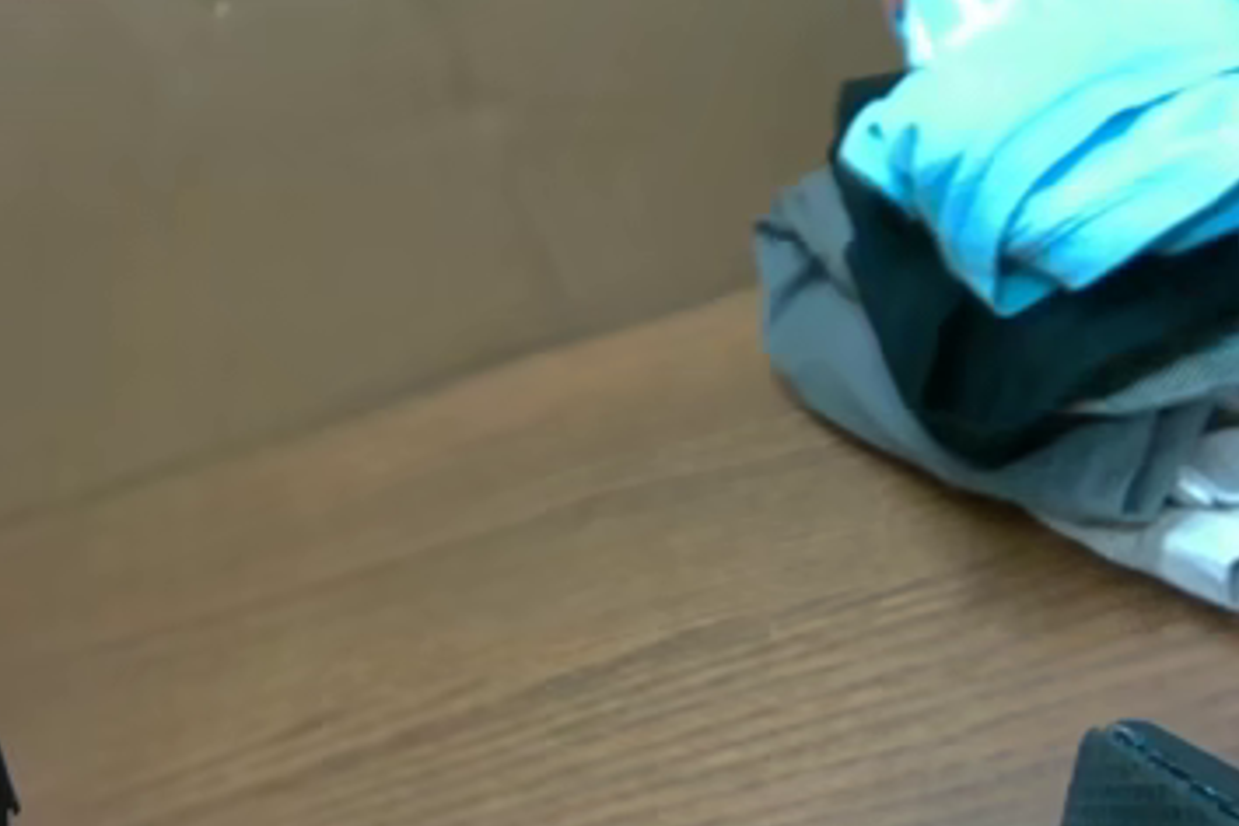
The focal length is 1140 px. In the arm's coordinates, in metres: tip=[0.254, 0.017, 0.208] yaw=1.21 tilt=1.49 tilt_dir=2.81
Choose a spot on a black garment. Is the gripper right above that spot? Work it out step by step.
Black garment: pixel (992, 369)
Spot straight below the gripper: below the image
Error right in the image ≈ 0.095 m
Error up in the image ≈ 0.239 m
Image right, in the arm's axes = (cos(yaw), sin(yaw)) = (cos(1.21), sin(1.21)) = (0.353, 0.936)
Image up, in the arm's axes = (-sin(yaw), cos(yaw)) = (-0.936, 0.353)
Move = error right · image right + error up · image up = 0.095 · (0.353, 0.936) + 0.239 · (-0.936, 0.353) = (-0.190, 0.173) m
Target = tip + move = (0.254, 0.017) + (-0.190, 0.173) = (0.064, 0.190) m
Length of the move = √((-0.190)² + 0.173²) = 0.257 m
Lined up (within 0.02 m)? 0.257 ≥ 0.02, so no
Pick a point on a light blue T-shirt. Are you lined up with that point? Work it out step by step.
Light blue T-shirt: pixel (1202, 57)
Spot straight below the gripper: below the image
Error right in the image ≈ 0.182 m
Error up in the image ≈ 0.277 m
Image right, in the arm's axes = (cos(yaw), sin(yaw)) = (cos(1.21), sin(1.21)) = (0.353, 0.936)
Image up, in the arm's axes = (-sin(yaw), cos(yaw)) = (-0.936, 0.353)
Move = error right · image right + error up · image up = 0.182 · (0.353, 0.936) + 0.277 · (-0.936, 0.353) = (-0.195, 0.268) m
Target = tip + move = (0.254, 0.017) + (-0.195, 0.268) = (0.059, 0.285) m
Length of the move = √((-0.195)² + 0.268²) = 0.331 m
Lined up (within 0.02 m)? 0.331 ≥ 0.02, so no
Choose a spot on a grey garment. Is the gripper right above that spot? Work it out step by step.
Grey garment: pixel (1100, 474)
Spot straight below the gripper: below the image
Error right in the image ≈ 0.115 m
Error up in the image ≈ 0.219 m
Image right, in the arm's axes = (cos(yaw), sin(yaw)) = (cos(1.21), sin(1.21)) = (0.353, 0.936)
Image up, in the arm's axes = (-sin(yaw), cos(yaw)) = (-0.936, 0.353)
Move = error right · image right + error up · image up = 0.115 · (0.353, 0.936) + 0.219 · (-0.936, 0.353) = (-0.164, 0.185) m
Target = tip + move = (0.254, 0.017) + (-0.164, 0.185) = (0.090, 0.202) m
Length of the move = √((-0.164)² + 0.185²) = 0.247 m
Lined up (within 0.02 m)? 0.247 ≥ 0.02, so no
